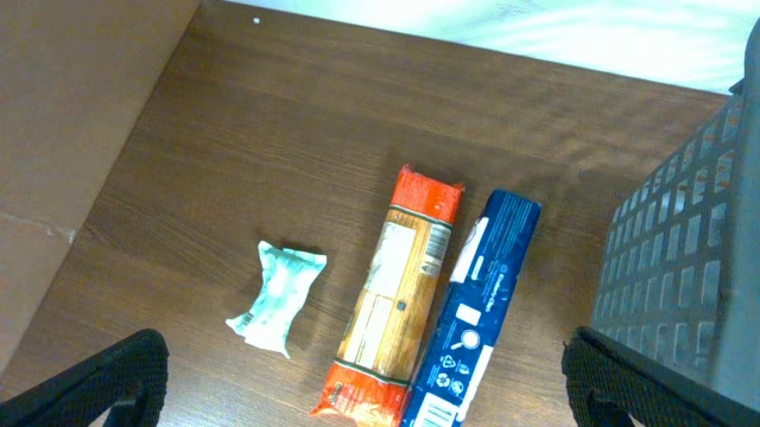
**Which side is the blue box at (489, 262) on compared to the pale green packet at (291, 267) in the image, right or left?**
right

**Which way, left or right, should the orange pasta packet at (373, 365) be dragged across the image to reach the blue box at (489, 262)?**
right

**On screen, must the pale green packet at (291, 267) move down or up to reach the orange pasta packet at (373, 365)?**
down

